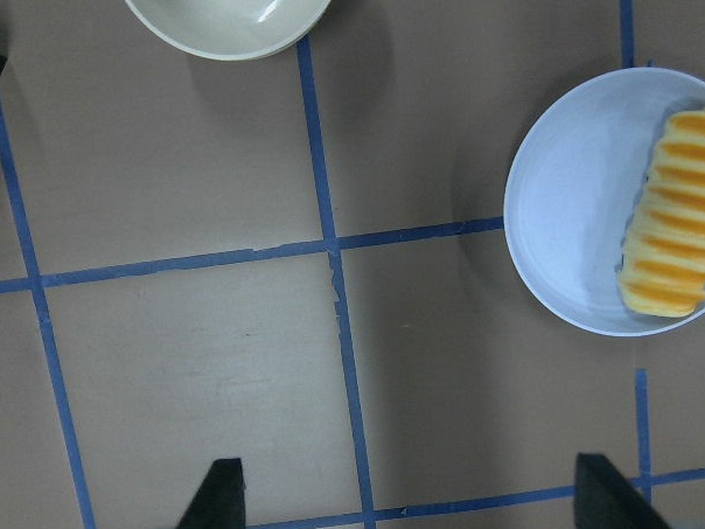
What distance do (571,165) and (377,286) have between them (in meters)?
0.18

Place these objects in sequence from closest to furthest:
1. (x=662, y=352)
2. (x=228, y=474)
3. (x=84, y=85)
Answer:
1. (x=228, y=474)
2. (x=84, y=85)
3. (x=662, y=352)

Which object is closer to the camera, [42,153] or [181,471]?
[42,153]

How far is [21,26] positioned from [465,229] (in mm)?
369

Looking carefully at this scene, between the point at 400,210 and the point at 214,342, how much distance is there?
0.19 m

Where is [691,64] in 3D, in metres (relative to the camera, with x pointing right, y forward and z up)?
(0.261, 0.412, 0.154)

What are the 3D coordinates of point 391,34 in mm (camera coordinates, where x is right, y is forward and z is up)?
(29, 409, 173)

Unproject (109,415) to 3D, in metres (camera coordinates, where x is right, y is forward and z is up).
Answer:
(-0.204, 0.455, -0.126)

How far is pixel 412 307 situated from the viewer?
1.443 feet

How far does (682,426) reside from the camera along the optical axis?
0.45 meters

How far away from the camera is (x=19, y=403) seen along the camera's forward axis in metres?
0.45

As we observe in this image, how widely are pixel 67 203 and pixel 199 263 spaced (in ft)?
0.36

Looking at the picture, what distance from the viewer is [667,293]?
1.291 ft

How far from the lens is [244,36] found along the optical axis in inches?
15.35

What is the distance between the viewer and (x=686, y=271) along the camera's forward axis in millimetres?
388

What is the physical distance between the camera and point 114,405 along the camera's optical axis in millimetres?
454

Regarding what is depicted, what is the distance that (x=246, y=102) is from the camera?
417mm

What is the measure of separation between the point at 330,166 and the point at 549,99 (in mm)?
176

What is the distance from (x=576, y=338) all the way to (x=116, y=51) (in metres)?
0.42

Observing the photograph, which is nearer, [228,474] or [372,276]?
[228,474]

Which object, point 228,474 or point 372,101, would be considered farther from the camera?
point 372,101

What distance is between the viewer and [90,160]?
42.4 cm

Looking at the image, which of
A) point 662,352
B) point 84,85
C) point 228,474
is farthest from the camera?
point 662,352
